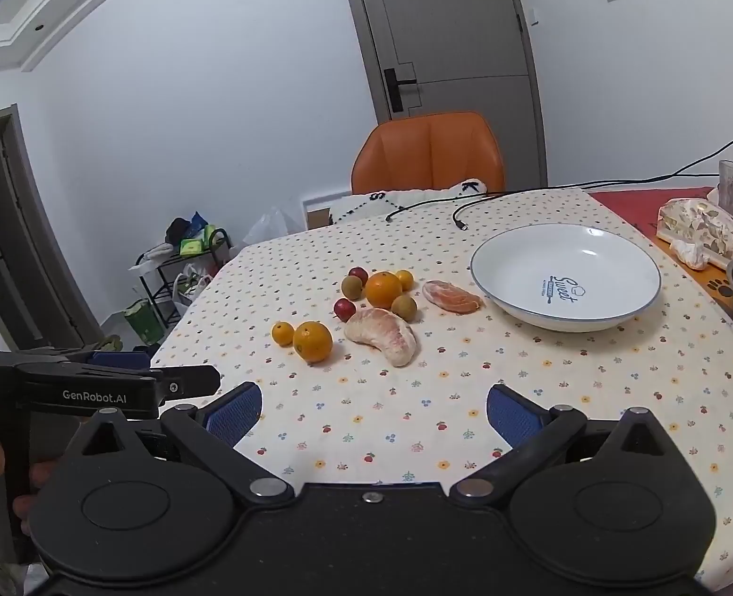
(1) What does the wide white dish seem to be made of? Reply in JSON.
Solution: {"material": "enamelled metal"}
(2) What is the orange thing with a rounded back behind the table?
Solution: It is a chair.
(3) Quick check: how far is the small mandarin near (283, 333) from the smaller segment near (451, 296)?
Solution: The distance is about 18.0 centimeters.
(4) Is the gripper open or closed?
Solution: The gripper is open.
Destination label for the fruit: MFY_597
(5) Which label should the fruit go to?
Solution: MFY_597
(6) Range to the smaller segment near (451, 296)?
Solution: It's 35.1 centimeters away.
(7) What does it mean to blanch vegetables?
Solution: Boil briefly, then chill in ice water
